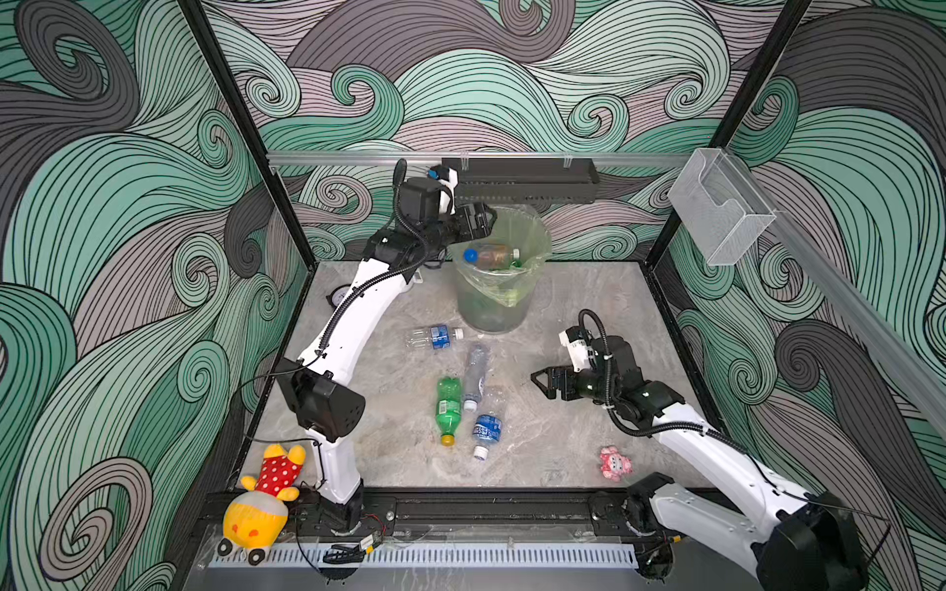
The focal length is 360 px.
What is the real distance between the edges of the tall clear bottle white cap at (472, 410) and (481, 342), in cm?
18.9
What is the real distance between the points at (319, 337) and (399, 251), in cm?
16.5
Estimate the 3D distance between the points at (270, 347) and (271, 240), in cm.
31.2
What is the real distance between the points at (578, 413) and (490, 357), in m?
0.264
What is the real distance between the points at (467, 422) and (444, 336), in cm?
23.0
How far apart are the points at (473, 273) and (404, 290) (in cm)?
37.6
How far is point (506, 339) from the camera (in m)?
1.037
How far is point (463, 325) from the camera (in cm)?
107.1
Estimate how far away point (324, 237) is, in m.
1.200
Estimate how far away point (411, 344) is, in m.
0.969
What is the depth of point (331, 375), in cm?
46.2
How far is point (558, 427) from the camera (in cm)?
87.7
